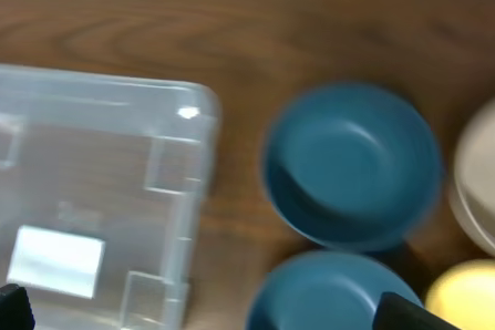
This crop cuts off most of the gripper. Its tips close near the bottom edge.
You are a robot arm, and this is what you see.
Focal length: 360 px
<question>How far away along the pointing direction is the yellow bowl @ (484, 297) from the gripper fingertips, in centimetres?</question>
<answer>Approximately 21.0 centimetres.</answer>
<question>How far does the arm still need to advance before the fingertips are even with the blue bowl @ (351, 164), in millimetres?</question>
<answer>310 millimetres ahead.</answer>
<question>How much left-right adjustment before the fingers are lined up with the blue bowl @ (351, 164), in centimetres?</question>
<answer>From here, 17.3 centimetres to the right.</answer>
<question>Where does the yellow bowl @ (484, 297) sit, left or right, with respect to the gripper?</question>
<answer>I'd say right.</answer>
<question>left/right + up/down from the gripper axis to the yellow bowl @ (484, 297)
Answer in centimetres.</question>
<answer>Go 28.7 centimetres to the right and 17.8 centimetres down.</answer>
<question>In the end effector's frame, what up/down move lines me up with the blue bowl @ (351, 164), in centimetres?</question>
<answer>The gripper's vertical error to the blue bowl @ (351, 164), expressed in its own frame, is 7.4 centimetres down.</answer>
